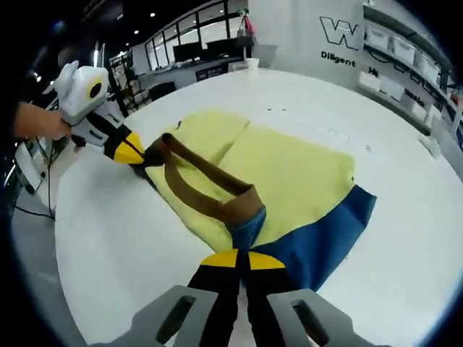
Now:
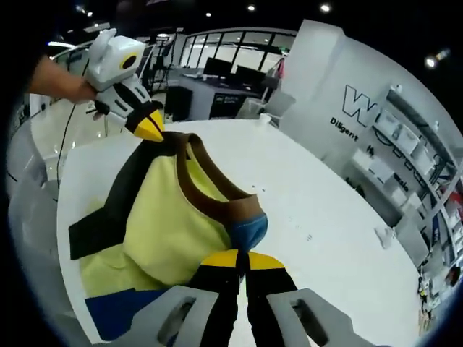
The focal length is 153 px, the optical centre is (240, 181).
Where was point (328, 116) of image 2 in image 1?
[317, 52]
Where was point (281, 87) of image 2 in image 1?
[257, 41]
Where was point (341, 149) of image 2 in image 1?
[344, 78]
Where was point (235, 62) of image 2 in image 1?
[202, 41]
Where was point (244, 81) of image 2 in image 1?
[220, 52]
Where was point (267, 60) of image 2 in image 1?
[232, 27]
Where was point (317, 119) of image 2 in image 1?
[307, 58]
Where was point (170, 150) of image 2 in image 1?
moved
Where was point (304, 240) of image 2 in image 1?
[363, 151]
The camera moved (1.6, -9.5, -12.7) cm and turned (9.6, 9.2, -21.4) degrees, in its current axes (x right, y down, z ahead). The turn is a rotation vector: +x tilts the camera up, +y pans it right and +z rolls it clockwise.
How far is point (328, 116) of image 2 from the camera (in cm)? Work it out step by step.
Same point in image 1: (317, 52)
Lens distortion: too large to triangulate
Estimated depth ~ 197.8 cm
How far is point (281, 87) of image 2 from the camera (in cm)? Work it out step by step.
Same point in image 1: (257, 41)
Lens distortion: too large to triangulate
Estimated depth ~ 216.0 cm
